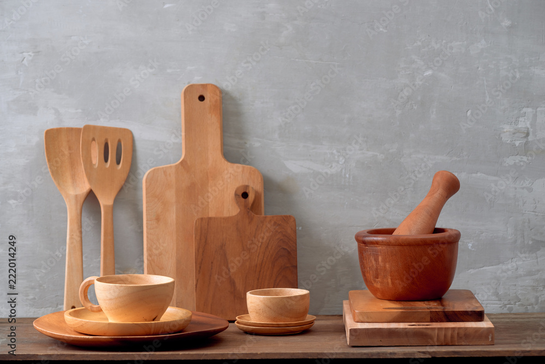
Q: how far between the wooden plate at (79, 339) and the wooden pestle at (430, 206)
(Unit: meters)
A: The distance from the wooden plate at (79, 339) to the wooden pestle at (430, 206) is 0.514 meters.
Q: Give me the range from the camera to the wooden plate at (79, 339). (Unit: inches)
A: The range from the camera to the wooden plate at (79, 339) is 34.9 inches.
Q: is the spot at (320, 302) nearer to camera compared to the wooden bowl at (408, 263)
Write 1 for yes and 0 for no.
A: 0
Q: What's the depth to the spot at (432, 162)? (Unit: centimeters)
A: From the viewpoint of this photo, the spot at (432, 162) is 115.2 centimeters away.
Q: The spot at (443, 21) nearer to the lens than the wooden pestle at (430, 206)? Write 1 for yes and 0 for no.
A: 0
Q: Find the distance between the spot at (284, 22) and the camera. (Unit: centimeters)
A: The spot at (284, 22) appears at a camera distance of 116.7 centimeters.
